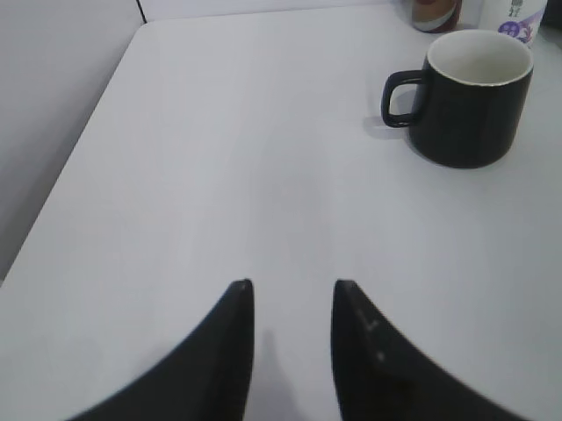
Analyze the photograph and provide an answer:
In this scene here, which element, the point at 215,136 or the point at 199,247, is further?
the point at 215,136

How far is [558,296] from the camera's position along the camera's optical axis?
0.292 m

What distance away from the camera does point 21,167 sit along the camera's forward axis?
1.368 feet

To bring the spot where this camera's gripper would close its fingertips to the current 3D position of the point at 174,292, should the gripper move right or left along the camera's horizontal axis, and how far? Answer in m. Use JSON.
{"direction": "left", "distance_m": 0.082}

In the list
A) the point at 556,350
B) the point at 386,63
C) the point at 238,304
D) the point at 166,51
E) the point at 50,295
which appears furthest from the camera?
the point at 166,51

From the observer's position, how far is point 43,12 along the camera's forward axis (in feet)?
1.433

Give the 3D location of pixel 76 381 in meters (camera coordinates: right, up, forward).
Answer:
(-0.133, -0.121, 0.283)

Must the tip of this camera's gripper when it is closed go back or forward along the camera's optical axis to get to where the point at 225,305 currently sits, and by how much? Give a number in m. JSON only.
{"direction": "back", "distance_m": 0.020}

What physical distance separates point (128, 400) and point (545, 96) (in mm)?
484

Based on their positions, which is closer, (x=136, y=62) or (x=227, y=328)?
(x=227, y=328)

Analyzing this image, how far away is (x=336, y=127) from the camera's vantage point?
1.417 feet

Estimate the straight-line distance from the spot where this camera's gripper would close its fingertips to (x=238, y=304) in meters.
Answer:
0.026

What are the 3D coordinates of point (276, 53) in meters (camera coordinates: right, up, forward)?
(-0.006, 0.177, 0.536)

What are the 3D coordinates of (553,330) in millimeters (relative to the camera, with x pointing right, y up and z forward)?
(173, -86, 277)

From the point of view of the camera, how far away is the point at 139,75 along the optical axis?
0.525 metres

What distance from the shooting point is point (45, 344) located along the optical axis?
0.303 metres

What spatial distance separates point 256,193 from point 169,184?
3.29 inches

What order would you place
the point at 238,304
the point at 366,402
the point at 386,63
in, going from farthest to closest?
the point at 386,63, the point at 238,304, the point at 366,402

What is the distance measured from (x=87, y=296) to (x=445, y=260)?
0.877 ft

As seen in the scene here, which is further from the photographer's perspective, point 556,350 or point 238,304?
point 556,350

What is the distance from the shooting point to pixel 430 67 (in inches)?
13.44

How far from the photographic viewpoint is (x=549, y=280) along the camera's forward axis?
0.301 m

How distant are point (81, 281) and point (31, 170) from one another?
0.528 ft

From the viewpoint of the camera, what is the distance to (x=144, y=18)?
24.60 inches

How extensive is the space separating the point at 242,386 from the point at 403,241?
25.3 cm

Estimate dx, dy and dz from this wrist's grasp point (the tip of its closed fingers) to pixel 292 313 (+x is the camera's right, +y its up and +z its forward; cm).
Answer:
(0.5, -4.7, 18.1)

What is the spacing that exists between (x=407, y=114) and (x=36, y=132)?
14.20 inches
